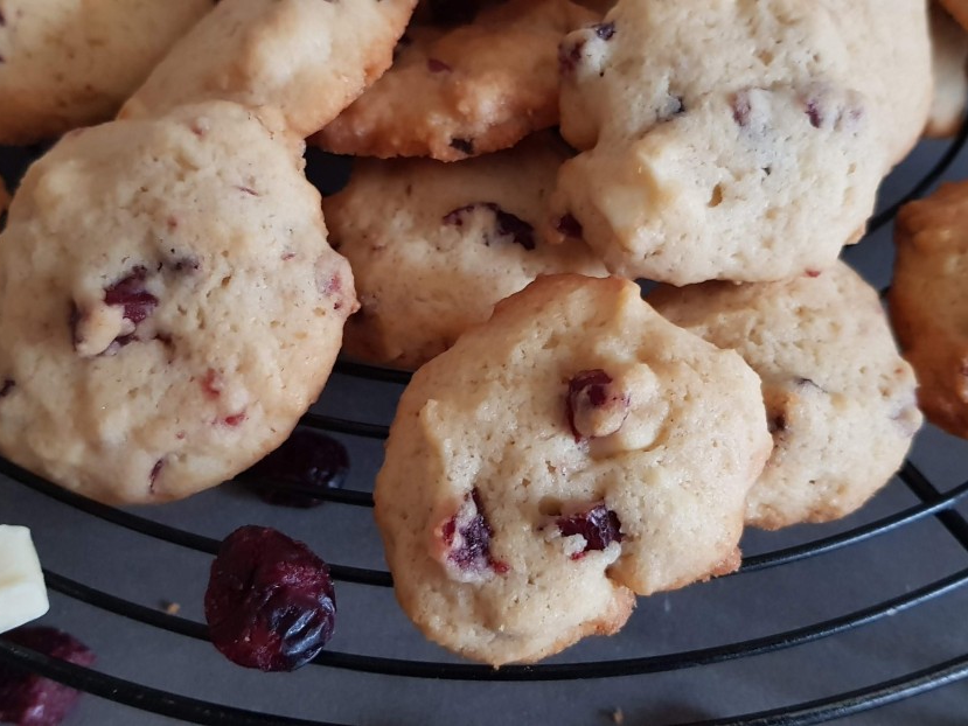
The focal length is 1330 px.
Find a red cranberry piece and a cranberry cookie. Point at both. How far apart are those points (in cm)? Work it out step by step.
Red cranberry piece: pixel (269, 601), depth ≈ 18.9 cm
Cranberry cookie: pixel (154, 307), depth ≈ 19.3 cm
Difference across the image ≈ 4.6 cm
Depth difference = 19.3 - 18.9 = 0.4 cm
Total distance = sqrt(difference across the image^2 + depth difference^2) = sqrt(4.6^2 + 0.4^2) = 4.6 cm
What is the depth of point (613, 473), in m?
0.18
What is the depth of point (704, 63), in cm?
20.4
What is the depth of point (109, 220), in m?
0.19
